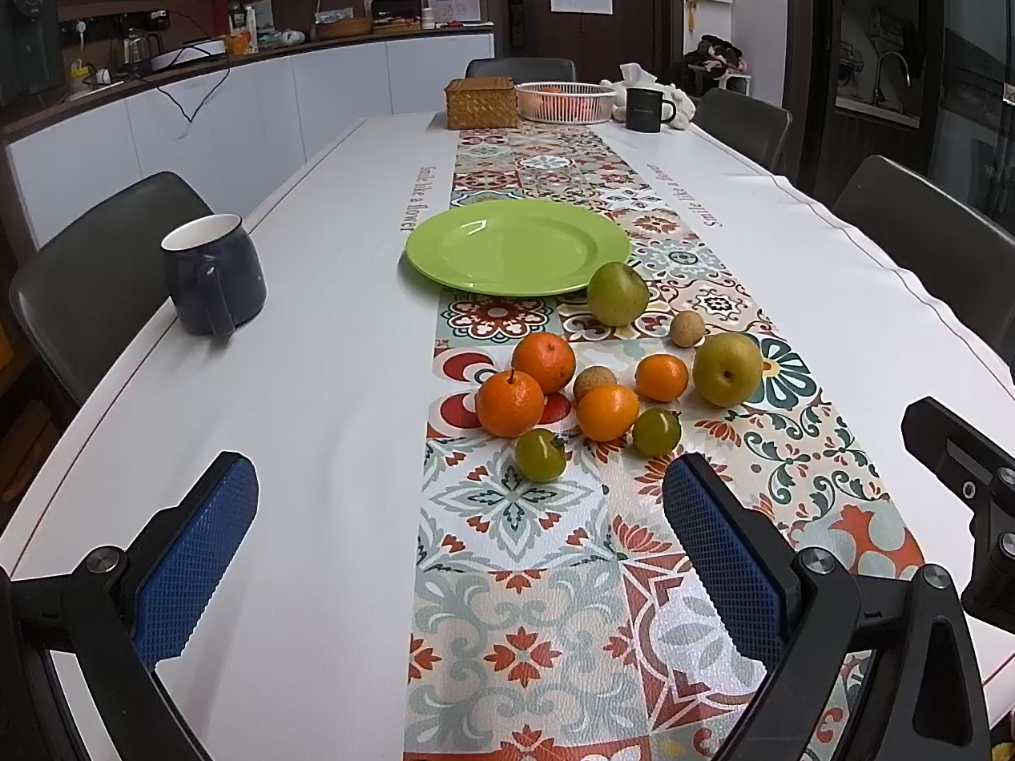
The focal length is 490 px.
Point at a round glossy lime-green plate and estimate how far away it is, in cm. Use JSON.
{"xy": [503, 247], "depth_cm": 49.6}
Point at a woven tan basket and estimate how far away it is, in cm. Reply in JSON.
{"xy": [481, 103], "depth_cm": 100.8}
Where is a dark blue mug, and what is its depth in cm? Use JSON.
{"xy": [214, 273], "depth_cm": 35.0}
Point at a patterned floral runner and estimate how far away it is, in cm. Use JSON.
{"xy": [578, 674], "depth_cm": 16.3}
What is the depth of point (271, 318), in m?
0.418
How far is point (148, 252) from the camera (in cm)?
50.4
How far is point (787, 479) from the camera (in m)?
0.233
